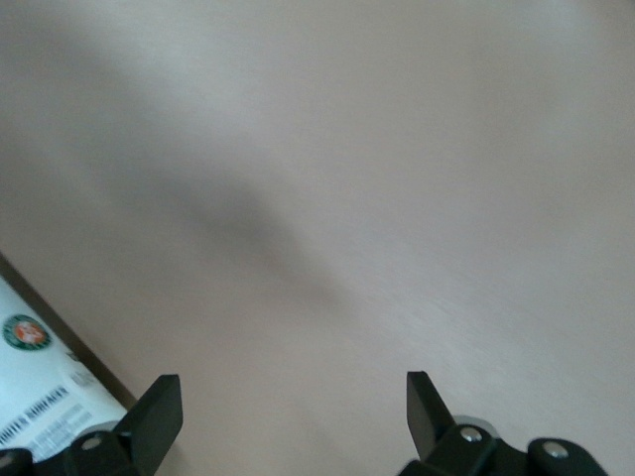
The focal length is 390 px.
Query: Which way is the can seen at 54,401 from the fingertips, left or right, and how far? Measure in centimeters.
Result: left by 13.7
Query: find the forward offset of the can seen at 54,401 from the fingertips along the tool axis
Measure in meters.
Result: 0.046
